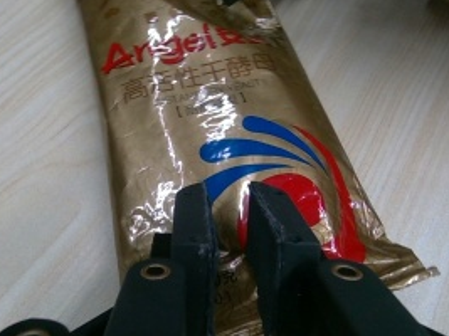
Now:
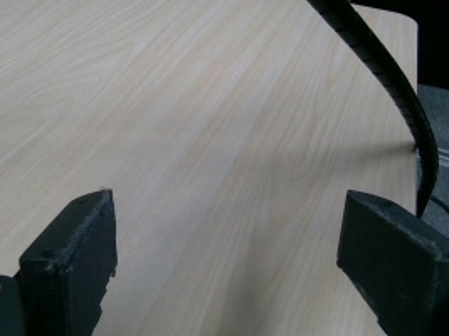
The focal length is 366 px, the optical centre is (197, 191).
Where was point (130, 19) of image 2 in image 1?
out of view
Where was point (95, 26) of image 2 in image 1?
out of view
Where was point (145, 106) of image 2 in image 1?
hidden
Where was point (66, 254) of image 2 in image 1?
on the gripper
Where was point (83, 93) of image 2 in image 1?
hidden
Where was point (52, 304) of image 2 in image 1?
on the gripper
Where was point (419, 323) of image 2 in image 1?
on the gripper
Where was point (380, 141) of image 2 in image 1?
out of view
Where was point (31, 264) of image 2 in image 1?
on the gripper
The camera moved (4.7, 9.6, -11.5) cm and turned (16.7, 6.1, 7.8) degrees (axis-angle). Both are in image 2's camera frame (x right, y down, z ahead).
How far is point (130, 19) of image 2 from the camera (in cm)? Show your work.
Match in image 1: out of view, so can't triangulate
Depth ≈ 35.0 cm
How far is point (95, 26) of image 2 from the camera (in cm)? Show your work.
Match in image 1: out of view, so can't triangulate
Depth ≈ 33.7 cm
